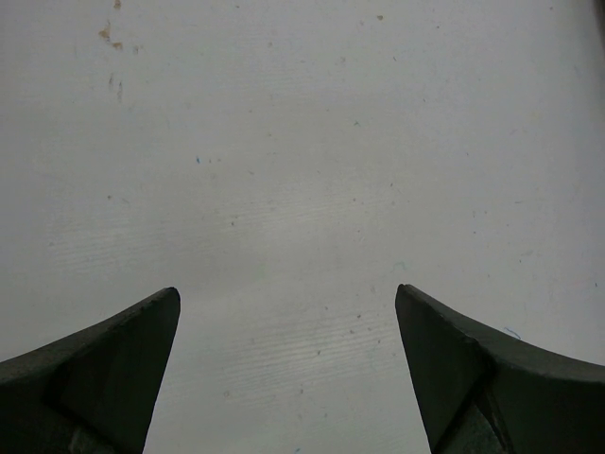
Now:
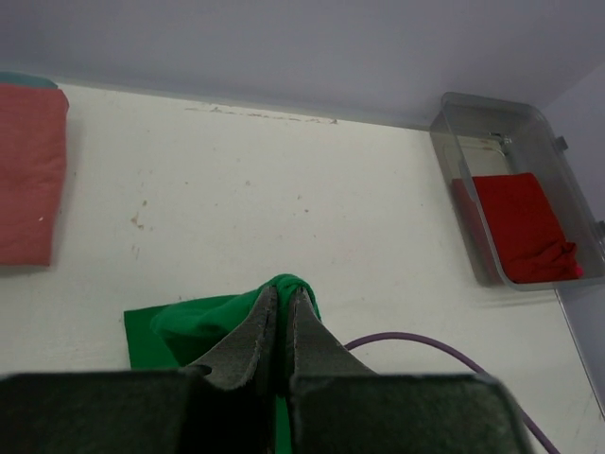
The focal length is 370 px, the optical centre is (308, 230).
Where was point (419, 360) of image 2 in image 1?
[544, 240]
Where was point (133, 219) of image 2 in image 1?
[104, 33]
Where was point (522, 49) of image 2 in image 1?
out of view
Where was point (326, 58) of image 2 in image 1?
out of view
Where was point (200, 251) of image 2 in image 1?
[221, 85]
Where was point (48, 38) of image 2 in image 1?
out of view
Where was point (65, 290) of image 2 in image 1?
[12, 154]
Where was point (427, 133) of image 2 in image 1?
out of view
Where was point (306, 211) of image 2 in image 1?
[380, 19]
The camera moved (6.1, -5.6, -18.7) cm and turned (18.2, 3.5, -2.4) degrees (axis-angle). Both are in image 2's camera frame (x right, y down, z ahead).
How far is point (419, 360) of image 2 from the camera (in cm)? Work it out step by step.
Match in image 1: (544, 240)
Lens distortion: small
Corrected for the turn = (544, 240) rotated by (-18.2, -3.5, 2.4) degrees = (524, 370)
Disparity in x = 524 - 419 = 105 px
Pixels from centre = 524 - 308 = 216 px
Depth = (focal length * move right - pixels from centre * move ahead) / disparity = (370 * 6.1 - 216 * (-18.7)) / 105 = (2257 - (-4039.2)) / 105 = 6296.2 / 105 = 60.0 cm
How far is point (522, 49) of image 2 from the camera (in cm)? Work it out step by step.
Match in image 1: out of view, so can't triangulate
Depth by eye: about 67.1 cm
